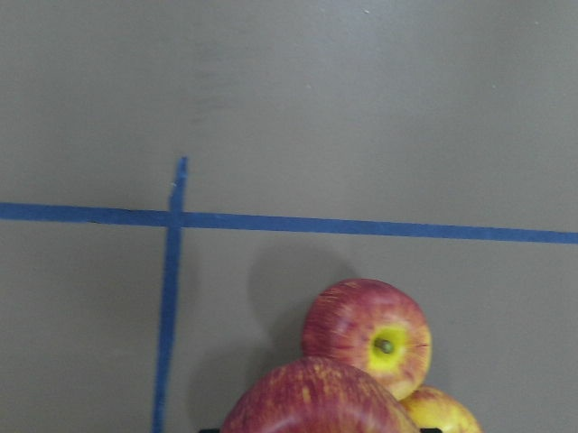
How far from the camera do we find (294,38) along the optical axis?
0.946ft

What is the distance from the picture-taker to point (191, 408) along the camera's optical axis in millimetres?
255

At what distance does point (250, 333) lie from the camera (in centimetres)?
26.7

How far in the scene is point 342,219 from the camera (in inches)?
11.37

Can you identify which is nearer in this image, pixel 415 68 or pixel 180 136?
pixel 180 136

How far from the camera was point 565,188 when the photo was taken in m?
0.342

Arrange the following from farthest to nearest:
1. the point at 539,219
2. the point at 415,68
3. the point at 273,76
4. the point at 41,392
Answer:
the point at 539,219, the point at 415,68, the point at 273,76, the point at 41,392

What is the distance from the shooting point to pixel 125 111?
256 mm

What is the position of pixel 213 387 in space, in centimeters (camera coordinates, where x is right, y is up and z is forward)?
(-4.7, -10.5, 25.9)

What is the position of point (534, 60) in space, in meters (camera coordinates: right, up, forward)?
(0.201, 0.129, 0.342)

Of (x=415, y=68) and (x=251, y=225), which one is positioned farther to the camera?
(x=415, y=68)

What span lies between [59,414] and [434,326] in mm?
247

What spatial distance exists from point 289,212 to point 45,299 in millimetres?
154

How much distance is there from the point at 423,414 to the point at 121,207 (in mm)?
215

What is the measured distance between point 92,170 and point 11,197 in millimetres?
46

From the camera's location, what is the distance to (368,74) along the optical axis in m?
0.301

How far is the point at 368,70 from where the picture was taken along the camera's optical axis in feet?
0.989

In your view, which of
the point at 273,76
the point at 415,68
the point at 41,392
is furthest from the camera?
the point at 415,68

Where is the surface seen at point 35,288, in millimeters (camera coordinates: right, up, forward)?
(-144, -40, 238)

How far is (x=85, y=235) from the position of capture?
0.246 metres

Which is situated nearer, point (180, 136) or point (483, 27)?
point (180, 136)

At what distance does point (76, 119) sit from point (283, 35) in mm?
144

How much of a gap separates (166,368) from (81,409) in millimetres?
51
